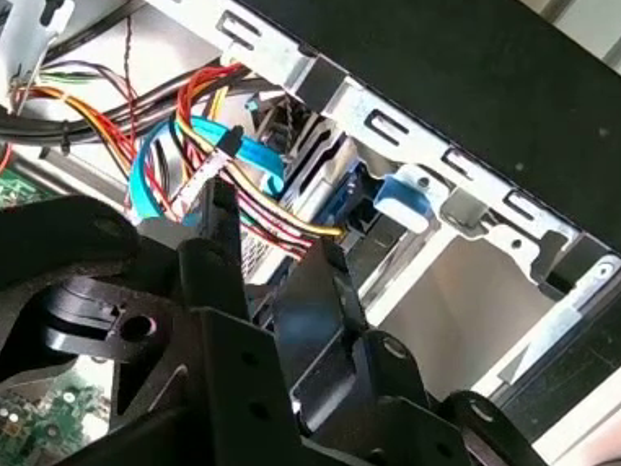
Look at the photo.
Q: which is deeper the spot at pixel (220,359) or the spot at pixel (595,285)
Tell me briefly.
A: The spot at pixel (595,285).
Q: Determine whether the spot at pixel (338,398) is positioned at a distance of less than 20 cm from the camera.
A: Yes
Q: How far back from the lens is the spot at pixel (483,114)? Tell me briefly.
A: 17.8 cm or so.
